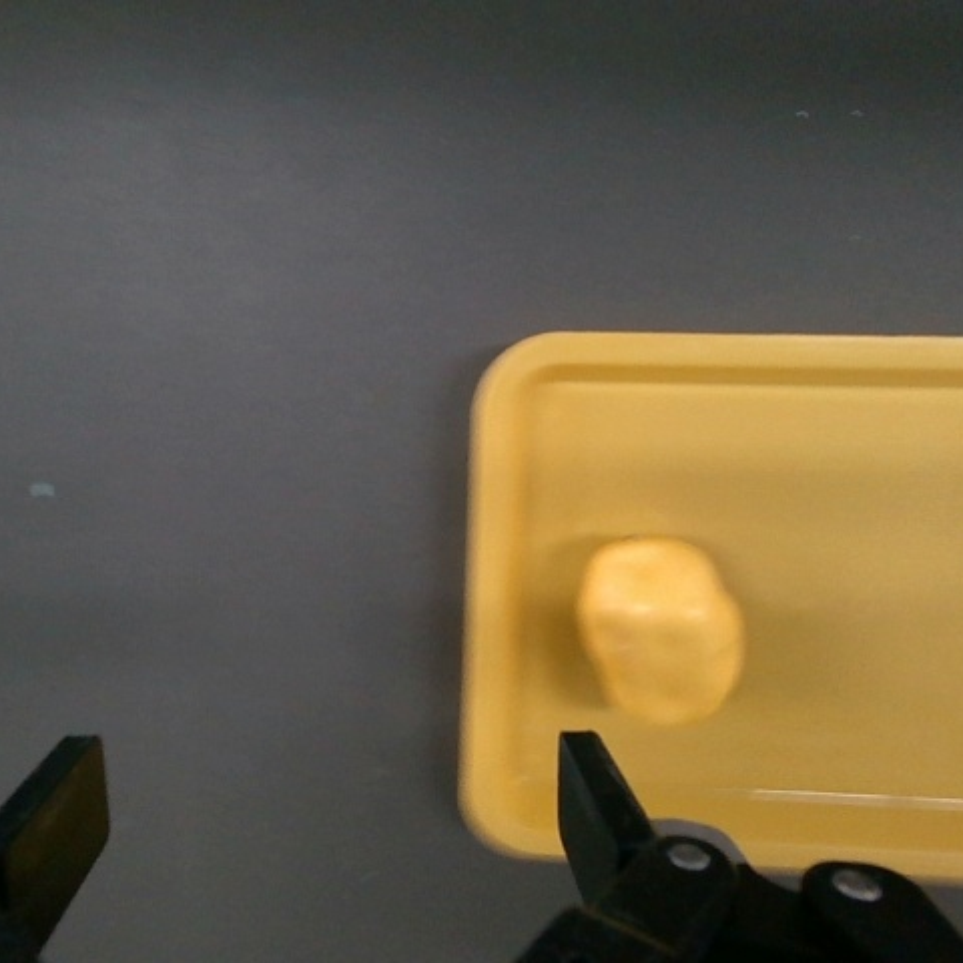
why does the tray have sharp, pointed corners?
it doesn't, the corners you can see are rounded.
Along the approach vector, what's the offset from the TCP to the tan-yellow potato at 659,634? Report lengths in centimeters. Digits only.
17.7
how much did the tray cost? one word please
unknown
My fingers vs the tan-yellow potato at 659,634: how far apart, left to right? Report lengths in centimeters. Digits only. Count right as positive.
13.2
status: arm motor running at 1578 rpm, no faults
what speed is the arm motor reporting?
it's reporting 1578 rpm.
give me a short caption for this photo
lumpy yellow object on a yellow tray
